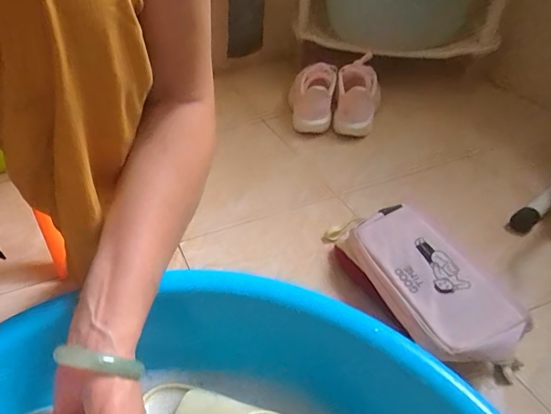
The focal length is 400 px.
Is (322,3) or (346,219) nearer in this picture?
(346,219)

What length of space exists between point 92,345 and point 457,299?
1.372ft

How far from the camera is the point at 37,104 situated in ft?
0.689

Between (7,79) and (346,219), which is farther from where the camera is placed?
(346,219)

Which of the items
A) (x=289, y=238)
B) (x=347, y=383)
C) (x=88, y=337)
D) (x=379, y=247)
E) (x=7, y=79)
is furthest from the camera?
(x=289, y=238)

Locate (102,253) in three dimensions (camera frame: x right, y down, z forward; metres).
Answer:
(-0.134, 0.036, 0.288)

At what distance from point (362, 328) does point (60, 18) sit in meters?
0.305

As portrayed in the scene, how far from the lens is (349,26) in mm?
1009

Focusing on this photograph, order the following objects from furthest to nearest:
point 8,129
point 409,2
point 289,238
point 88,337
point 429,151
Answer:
point 429,151
point 409,2
point 289,238
point 88,337
point 8,129

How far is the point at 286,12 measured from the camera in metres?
1.073

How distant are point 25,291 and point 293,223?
1.438ft

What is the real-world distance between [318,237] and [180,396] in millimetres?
353

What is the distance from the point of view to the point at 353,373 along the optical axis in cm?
36.8

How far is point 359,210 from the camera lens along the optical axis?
703 mm

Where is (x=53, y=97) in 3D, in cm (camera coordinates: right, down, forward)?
(-12.5, -6.2, 20.8)

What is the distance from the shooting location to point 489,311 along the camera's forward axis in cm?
49.0

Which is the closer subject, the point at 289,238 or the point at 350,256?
the point at 350,256

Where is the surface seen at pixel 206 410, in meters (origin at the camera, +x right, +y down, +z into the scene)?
(-0.064, 0.188, 0.354)

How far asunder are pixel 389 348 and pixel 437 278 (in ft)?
0.717

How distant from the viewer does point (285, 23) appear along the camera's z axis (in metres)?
1.093

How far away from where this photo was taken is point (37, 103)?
0.209 metres

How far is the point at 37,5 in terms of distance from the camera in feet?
0.557

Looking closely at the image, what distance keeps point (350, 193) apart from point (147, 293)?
1.728ft
